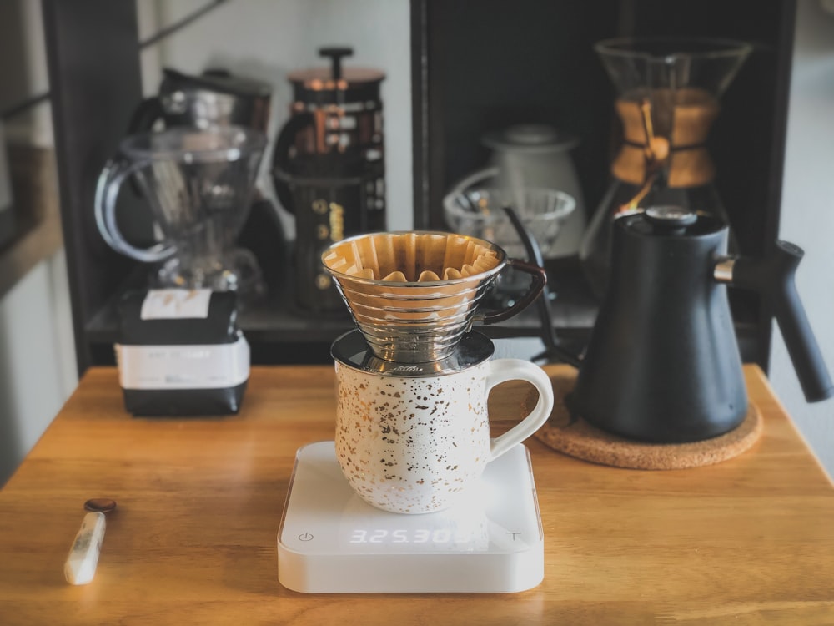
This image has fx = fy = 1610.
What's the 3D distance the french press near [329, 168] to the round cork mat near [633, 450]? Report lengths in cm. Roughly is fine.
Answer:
48 cm
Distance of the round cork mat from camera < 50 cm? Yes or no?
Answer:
no
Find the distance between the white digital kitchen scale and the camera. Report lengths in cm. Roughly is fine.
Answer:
100 cm
